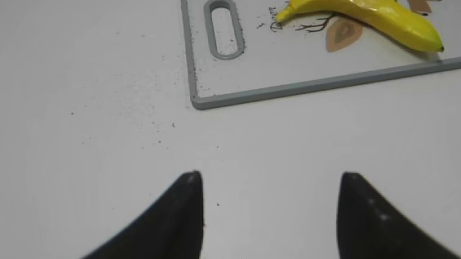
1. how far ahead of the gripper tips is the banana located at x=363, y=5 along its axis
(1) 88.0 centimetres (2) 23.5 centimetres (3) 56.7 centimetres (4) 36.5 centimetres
(4) 36.5 centimetres
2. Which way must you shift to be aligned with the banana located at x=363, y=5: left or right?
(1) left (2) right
(2) right
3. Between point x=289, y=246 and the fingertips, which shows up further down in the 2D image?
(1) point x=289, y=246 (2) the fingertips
(1) point x=289, y=246
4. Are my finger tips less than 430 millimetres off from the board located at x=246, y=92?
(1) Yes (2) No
(1) Yes
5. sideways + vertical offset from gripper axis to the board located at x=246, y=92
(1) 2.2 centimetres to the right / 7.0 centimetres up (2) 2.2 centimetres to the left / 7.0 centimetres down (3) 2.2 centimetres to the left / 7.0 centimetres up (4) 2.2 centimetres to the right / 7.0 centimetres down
(2) 2.2 centimetres to the left / 7.0 centimetres down
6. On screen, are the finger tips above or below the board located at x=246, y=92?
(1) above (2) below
(2) below
